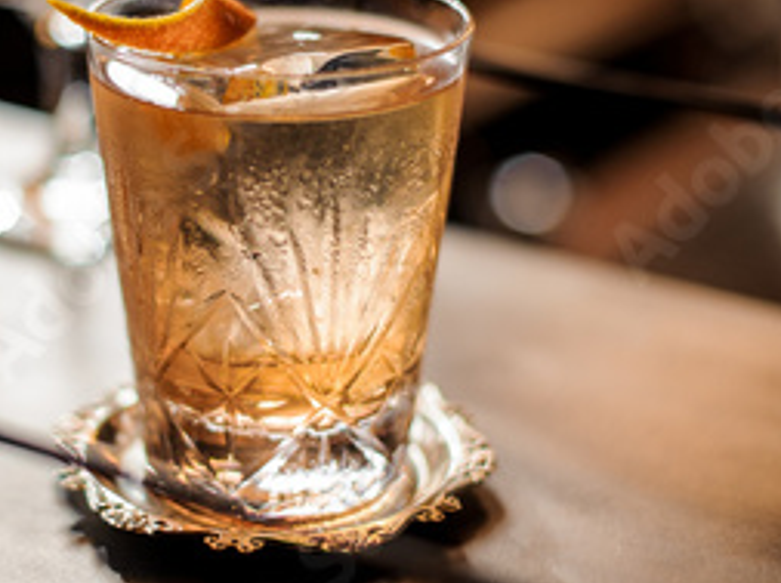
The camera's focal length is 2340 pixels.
### What's the physical length of the silver coaster?
1) 22.2 centimeters 2) 9.7 centimeters 3) 14.6 centimeters
2) 9.7 centimeters

### distance the silver coaster located at (350, 532) and the ice cube located at (316, 63)
1) 10.4 centimeters 2) 5.4 centimeters 3) 1.4 centimeters 4) 2.8 centimeters
1) 10.4 centimeters

### Find the distance between the orange peel garnish located at (174, 29) and the cocktail glass located at (282, 232).
1) 5.2 centimeters 2) 1.9 centimeters 3) 3.1 centimeters 4) 1.1 centimeters
1) 5.2 centimeters

